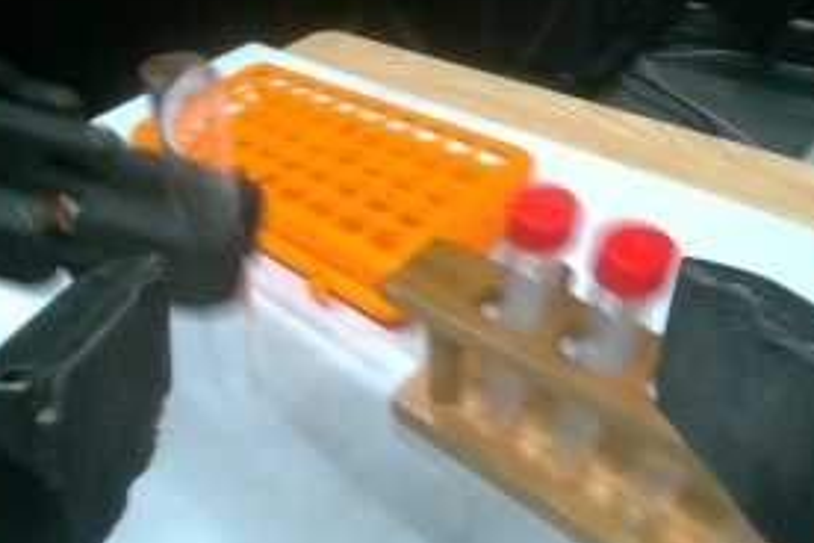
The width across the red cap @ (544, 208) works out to 1.8 cm.
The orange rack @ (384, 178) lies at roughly 35.2 cm from the camera.
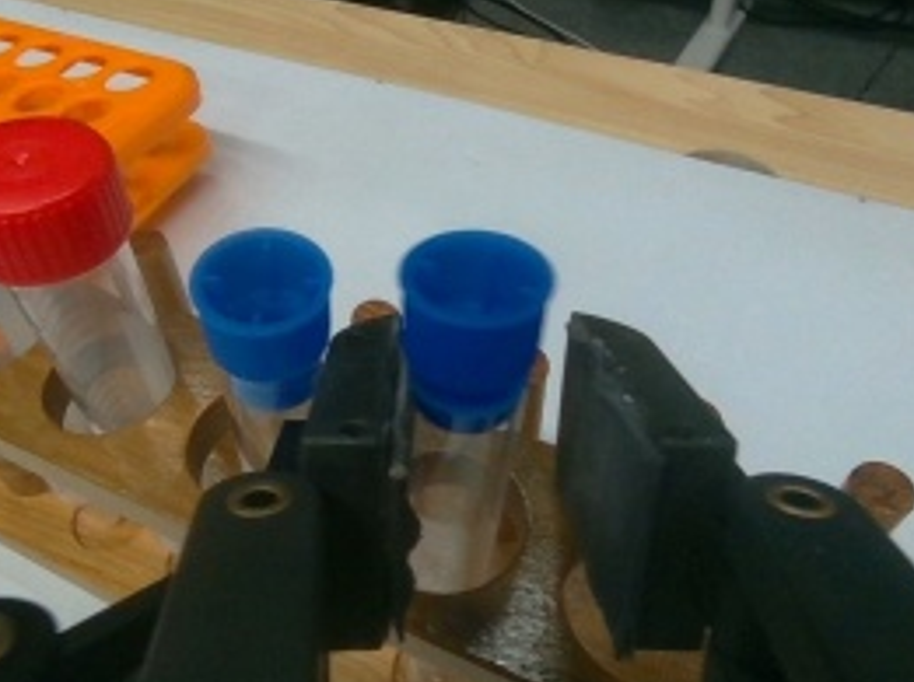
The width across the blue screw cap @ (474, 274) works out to 1.3 cm.
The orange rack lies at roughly 27.3 cm from the camera.
